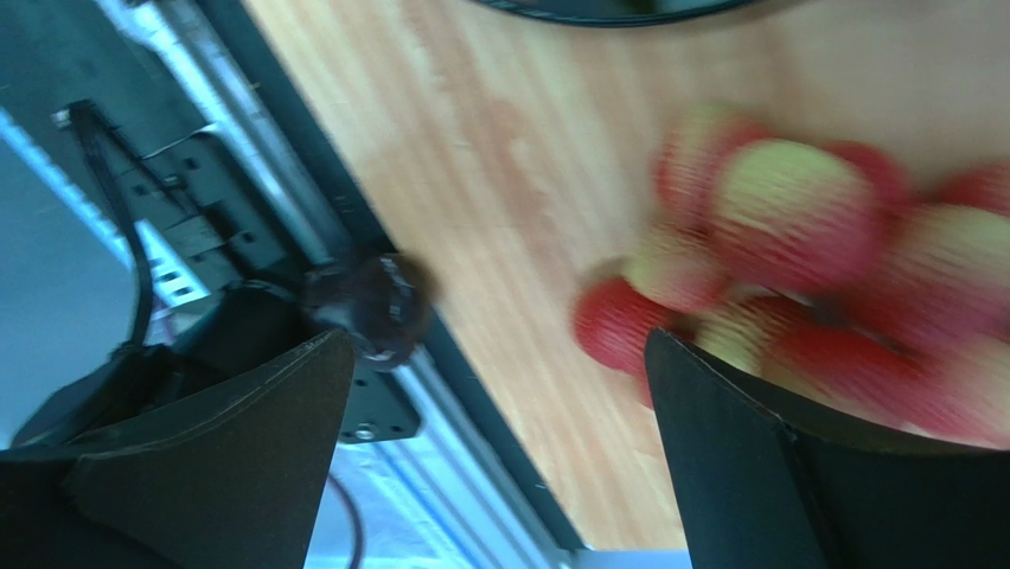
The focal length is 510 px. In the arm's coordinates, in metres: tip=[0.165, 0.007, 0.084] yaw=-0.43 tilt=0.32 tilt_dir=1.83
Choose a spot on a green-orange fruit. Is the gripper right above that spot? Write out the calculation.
Green-orange fruit: pixel (798, 224)
Going straight down, the gripper lands at: (538, 212)
Gap right in the image ≈ 0.073 m
Gap up in the image ≈ 0.039 m (measured parallel to the ground, though from here the point appears below the landing spot)
Image right, in the arm's axes = (cos(yaw), sin(yaw)) = (cos(-0.43), sin(-0.43)) = (0.909, -0.417)
Image up, in the arm's axes = (-sin(yaw), cos(yaw)) = (0.417, 0.909)
Move = gap right * image right + gap up * image up = 0.073 * (0.909, -0.417) + 0.039 * (0.417, 0.909) = (0.083, 0.005) m
New position = tip + move = (0.165, 0.007) + (0.083, 0.005) = (0.248, 0.012) m
Length of the move = sqrt(0.083^2 + 0.005^2) = 0.083 m
Lined up (within 0.02 m)? 0.083 >= 0.02, so no
